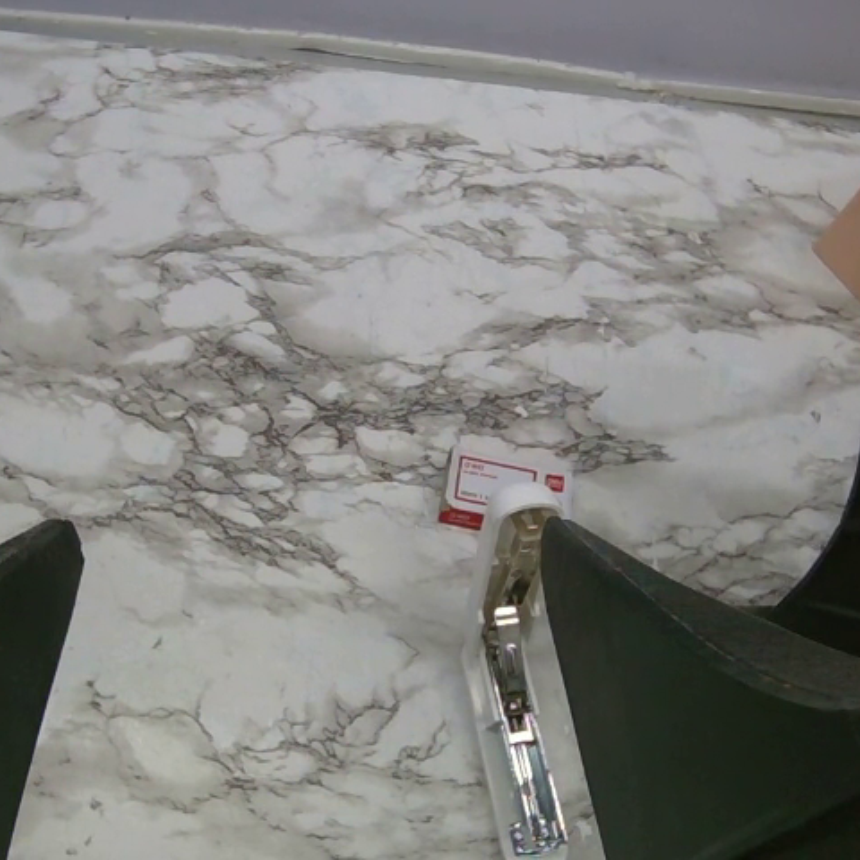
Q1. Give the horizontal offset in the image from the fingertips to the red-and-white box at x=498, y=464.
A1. right 9.3 cm

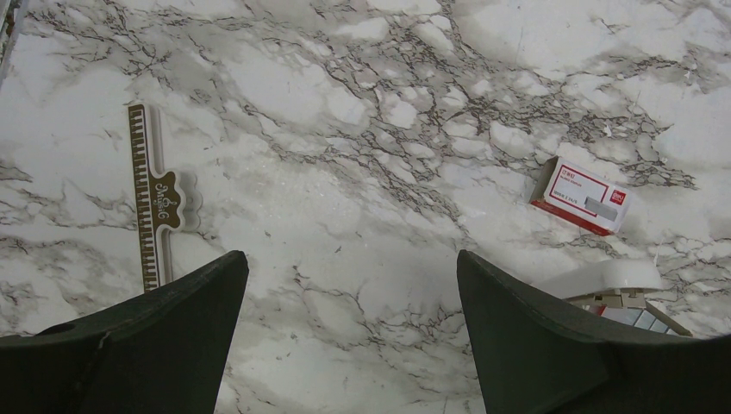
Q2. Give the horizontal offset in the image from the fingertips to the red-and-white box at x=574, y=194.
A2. right 16.7 cm

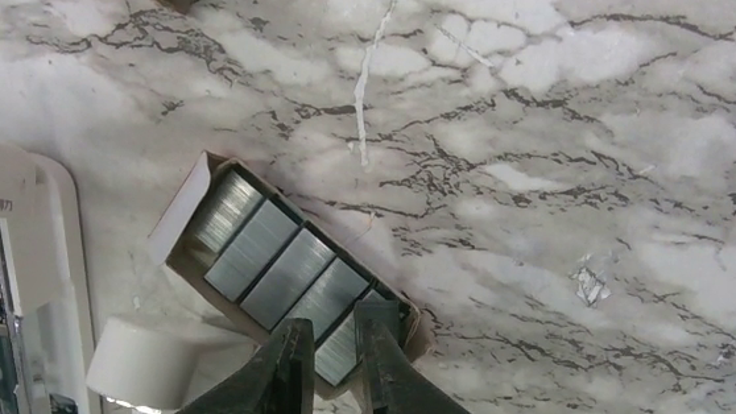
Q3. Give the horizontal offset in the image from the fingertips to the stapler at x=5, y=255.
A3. left 9.5 cm

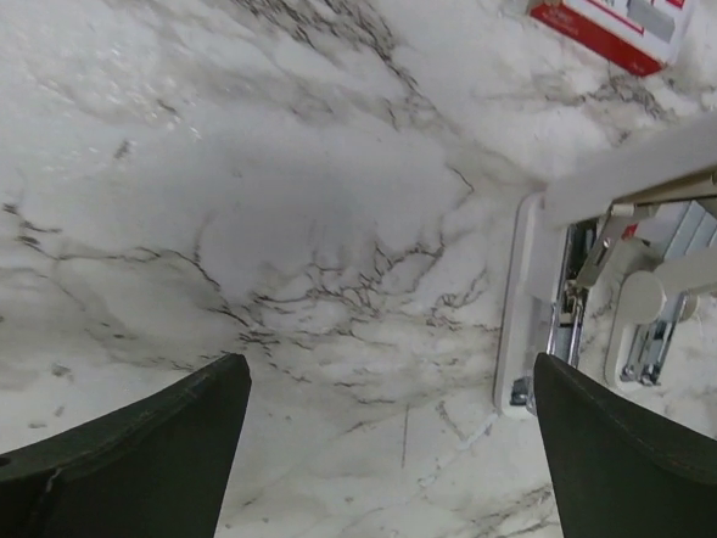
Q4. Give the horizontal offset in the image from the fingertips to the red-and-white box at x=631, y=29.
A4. right 9.6 cm

